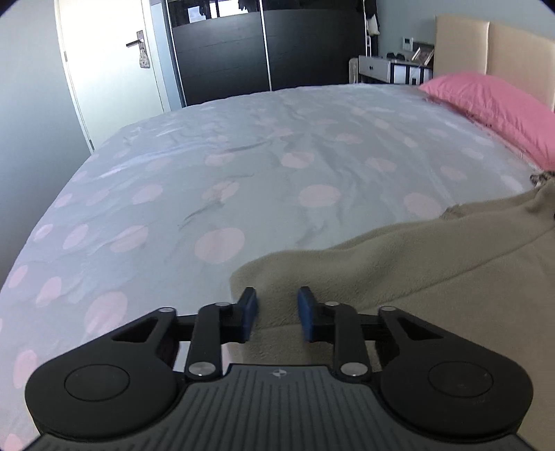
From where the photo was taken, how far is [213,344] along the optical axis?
0.072 m

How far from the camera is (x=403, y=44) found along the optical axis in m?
1.497

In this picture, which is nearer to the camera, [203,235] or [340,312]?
[340,312]

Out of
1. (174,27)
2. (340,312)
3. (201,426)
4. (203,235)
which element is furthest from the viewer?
(174,27)

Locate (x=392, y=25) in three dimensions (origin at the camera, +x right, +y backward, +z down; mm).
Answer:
(956, -1497, -1726)

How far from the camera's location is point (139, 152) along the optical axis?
0.707m

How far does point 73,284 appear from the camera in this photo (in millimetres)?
316

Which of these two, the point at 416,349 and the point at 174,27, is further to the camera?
the point at 174,27

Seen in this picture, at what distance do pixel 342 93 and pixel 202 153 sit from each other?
743 mm

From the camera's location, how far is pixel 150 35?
54.74 inches

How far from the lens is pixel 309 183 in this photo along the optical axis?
18.11 inches

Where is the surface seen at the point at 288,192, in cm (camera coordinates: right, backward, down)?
(1.7, -44.3, -6.6)

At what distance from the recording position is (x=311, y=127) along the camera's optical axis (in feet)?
2.229

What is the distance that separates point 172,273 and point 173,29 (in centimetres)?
212.1

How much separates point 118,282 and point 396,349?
1.197ft

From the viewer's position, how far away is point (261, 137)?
65.1 centimetres

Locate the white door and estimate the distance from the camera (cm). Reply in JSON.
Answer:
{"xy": [104, 69], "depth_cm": 144.6}

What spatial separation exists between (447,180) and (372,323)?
49.2cm

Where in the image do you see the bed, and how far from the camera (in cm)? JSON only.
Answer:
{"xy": [243, 156], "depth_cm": 57.2}
